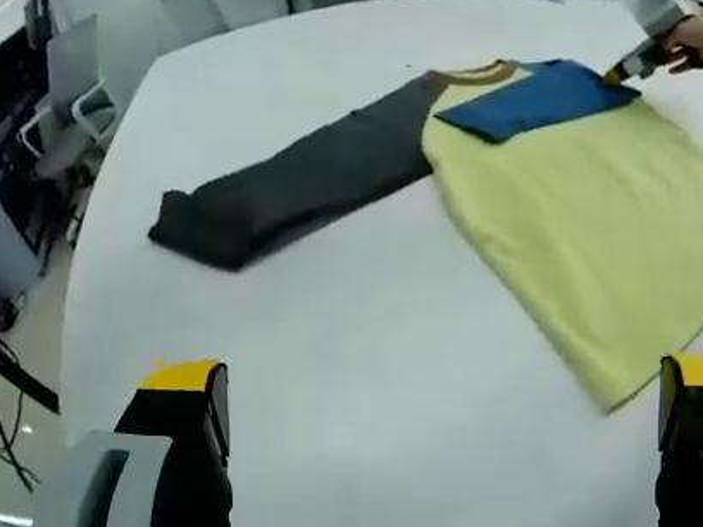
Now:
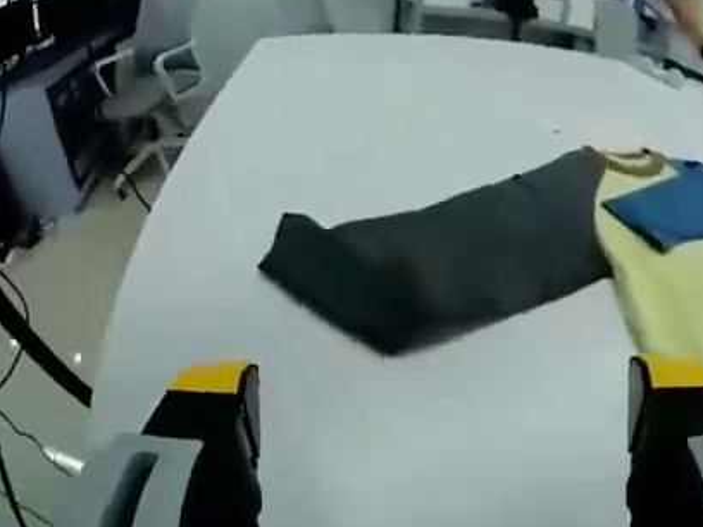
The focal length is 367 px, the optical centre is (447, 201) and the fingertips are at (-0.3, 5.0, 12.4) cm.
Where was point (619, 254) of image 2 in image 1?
[441, 153]
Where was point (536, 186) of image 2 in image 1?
[371, 116]
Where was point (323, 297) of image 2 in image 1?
[189, 243]
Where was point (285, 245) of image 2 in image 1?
[165, 216]
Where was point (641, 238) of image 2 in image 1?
[474, 136]
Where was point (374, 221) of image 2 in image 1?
[229, 177]
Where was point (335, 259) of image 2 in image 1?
[198, 214]
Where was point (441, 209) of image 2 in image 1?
[286, 153]
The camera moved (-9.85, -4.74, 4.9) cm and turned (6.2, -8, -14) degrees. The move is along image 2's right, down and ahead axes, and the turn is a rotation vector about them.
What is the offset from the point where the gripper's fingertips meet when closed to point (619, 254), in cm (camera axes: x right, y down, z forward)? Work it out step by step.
Match in image 1: (441, 153)
Lens distortion: too large to triangulate
Depth: about 28.4 cm
Right of the camera: about 14.6 cm
Down from the camera: about 4.5 cm
From the fingertips = (right, down, depth) - fingertips = (14.6, 4.5, 28.4) - (-0.3, 5.0, 12.4) = (14.9, -0.5, 16.0) cm
Between the fingers? no
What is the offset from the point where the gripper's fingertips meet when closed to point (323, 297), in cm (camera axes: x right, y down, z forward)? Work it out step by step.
Match in image 1: (189, 243)
Lens distortion: too large to triangulate
Depth: about 21.7 cm
Right of the camera: about -7.9 cm
Down from the camera: about 6.1 cm
From the fingertips = (right, down, depth) - fingertips = (-7.9, 6.1, 21.7) - (-0.3, 5.0, 12.4) = (-7.6, 1.1, 9.3) cm
Between the fingers? no
